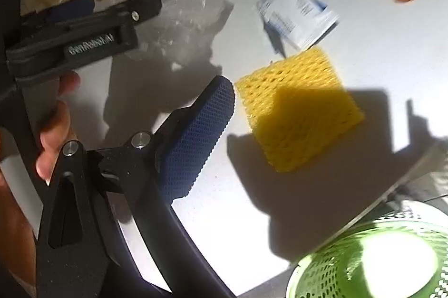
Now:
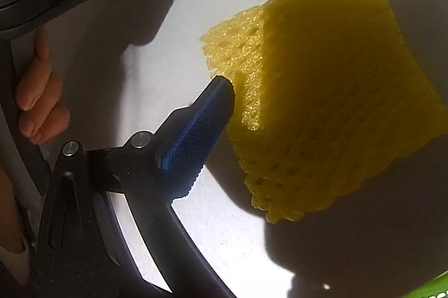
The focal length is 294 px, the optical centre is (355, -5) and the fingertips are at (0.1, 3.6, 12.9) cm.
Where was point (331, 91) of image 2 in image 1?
[306, 104]
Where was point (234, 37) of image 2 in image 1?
[251, 84]
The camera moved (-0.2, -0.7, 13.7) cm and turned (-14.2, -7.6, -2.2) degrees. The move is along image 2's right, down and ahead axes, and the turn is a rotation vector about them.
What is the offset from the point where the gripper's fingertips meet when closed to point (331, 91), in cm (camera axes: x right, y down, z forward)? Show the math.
Same point in image 1: (306, 104)
Lens distortion: too large to triangulate
Depth by eye: about 11.1 cm
Right of the camera: about -0.9 cm
Down from the camera: about 3.8 cm
Offset = (right, down, depth) - fingertips = (-0.9, 3.8, 11.1) - (0.1, 3.6, 12.9) = (-1.0, 0.2, -1.8) cm
Between the fingers? yes
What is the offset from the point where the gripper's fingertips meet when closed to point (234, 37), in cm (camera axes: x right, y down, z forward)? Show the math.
Same point in image 1: (251, 84)
Lens distortion: too large to triangulate
Depth by eye: about 12.8 cm
Right of the camera: about -5.7 cm
Down from the camera: about 2.0 cm
Offset = (right, down, depth) - fingertips = (-5.7, 2.0, 12.8) - (0.1, 3.6, 12.9) = (-5.8, -1.6, -0.1) cm
Between the fingers? no
